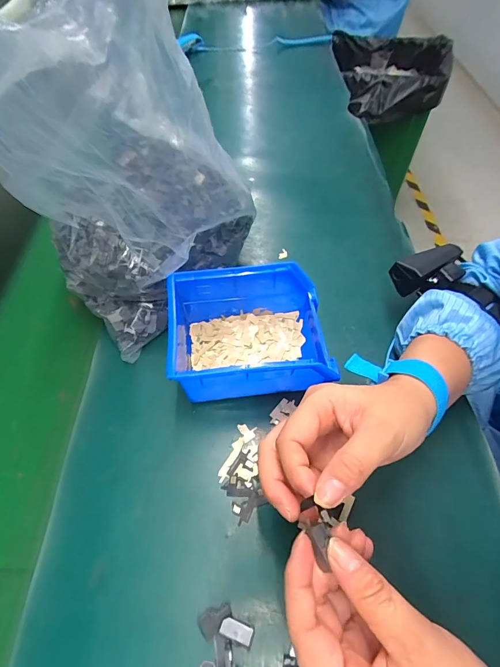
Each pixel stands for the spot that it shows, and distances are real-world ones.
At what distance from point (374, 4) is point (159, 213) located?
54.74 inches

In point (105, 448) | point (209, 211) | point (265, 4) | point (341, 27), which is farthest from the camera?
point (341, 27)

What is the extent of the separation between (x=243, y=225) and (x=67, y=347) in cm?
22.0

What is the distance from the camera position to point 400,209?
1608mm

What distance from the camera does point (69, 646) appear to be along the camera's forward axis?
23.2 cm

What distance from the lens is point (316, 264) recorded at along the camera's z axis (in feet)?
1.404

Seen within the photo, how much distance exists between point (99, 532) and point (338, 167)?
1.817ft

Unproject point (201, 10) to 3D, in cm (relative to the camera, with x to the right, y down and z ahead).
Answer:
(-13.7, -91.9, 101.4)

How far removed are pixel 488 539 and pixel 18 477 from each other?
0.376m

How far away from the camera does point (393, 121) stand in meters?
1.073

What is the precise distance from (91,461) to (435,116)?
1.729 m

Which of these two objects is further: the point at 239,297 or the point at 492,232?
the point at 492,232

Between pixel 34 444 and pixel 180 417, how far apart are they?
132mm

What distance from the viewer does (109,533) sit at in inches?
10.62

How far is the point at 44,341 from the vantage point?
37.6 centimetres

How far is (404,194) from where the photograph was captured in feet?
5.134

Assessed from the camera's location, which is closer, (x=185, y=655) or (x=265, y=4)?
(x=185, y=655)

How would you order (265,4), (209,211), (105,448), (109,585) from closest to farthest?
(109,585) < (105,448) < (209,211) < (265,4)

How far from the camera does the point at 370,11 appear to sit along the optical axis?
120.1 centimetres

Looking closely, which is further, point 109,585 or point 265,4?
point 265,4

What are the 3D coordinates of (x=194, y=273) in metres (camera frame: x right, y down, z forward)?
(-0.049, -0.053, 0.319)

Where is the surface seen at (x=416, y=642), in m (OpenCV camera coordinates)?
(0.071, 0.132, 0.152)

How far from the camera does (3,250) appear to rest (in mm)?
615
